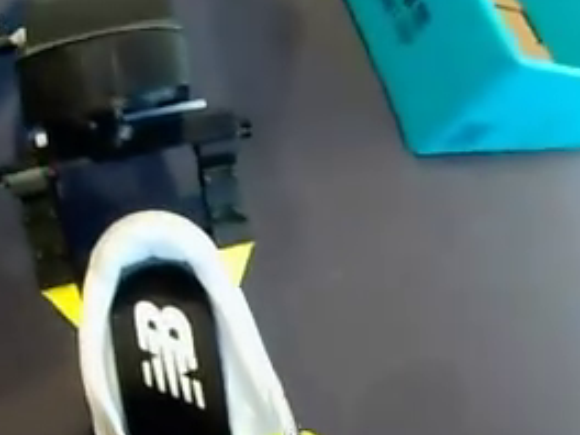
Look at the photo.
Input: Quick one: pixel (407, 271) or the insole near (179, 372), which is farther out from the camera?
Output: pixel (407, 271)
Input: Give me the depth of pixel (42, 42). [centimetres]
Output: about 16.1 cm
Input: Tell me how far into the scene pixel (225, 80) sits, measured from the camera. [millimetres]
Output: about 361 mm
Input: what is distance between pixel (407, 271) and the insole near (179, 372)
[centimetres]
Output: about 19.1 cm
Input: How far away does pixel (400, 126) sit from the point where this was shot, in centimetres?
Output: about 39.4 cm
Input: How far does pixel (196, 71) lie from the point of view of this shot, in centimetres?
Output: about 35.6 cm
